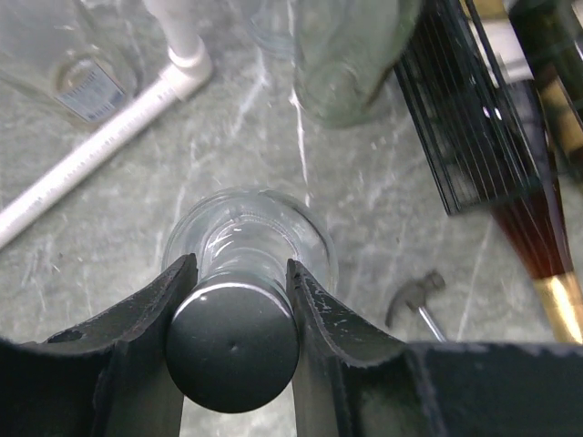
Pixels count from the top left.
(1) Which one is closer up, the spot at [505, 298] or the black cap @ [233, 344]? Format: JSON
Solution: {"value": "black cap @ [233, 344]"}
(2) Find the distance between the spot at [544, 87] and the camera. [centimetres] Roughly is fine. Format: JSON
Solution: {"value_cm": 35}
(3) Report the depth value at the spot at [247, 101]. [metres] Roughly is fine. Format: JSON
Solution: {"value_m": 0.40}
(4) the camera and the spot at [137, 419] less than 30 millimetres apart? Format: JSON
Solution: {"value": false}
